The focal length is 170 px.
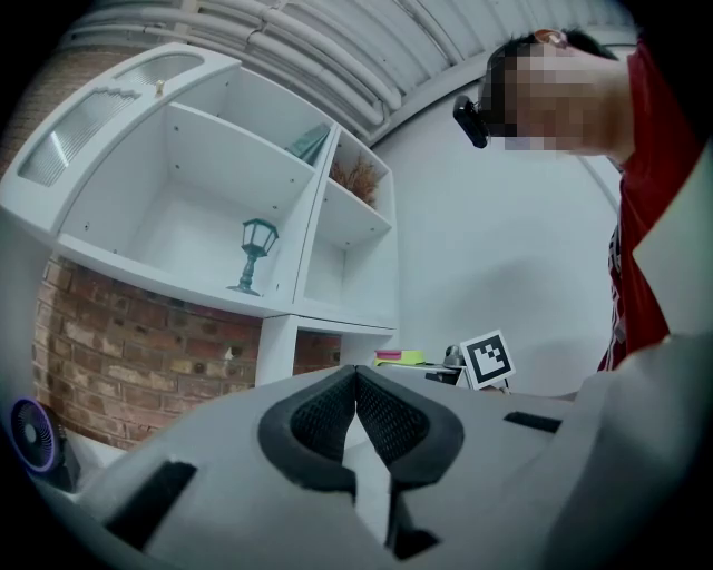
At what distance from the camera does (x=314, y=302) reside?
29.3 cm

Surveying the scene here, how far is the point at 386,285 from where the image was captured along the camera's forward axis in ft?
1.634

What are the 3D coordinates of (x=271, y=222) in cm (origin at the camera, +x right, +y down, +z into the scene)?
(-27.5, -19.8, 48.8)

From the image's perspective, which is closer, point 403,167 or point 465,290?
point 465,290

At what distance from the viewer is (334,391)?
8.3 cm

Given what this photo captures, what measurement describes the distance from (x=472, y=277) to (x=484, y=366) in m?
0.421

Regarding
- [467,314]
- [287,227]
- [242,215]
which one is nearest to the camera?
[287,227]

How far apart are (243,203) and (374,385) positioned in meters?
0.590

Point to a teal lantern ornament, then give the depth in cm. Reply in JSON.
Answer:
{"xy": [253, 255], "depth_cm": 31.5}

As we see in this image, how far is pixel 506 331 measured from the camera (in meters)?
0.390

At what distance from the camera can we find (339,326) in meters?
0.317

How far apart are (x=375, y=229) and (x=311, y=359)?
52.1 centimetres

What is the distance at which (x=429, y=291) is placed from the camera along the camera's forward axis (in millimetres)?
613

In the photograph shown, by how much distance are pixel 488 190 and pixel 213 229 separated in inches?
37.54

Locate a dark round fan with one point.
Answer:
(30, 438)

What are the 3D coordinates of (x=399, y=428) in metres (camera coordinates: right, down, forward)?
(0.020, 0.068, 0.064)

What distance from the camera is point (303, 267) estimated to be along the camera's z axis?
0.951 feet

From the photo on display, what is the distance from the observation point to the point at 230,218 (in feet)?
1.346

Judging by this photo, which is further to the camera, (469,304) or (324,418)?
(469,304)
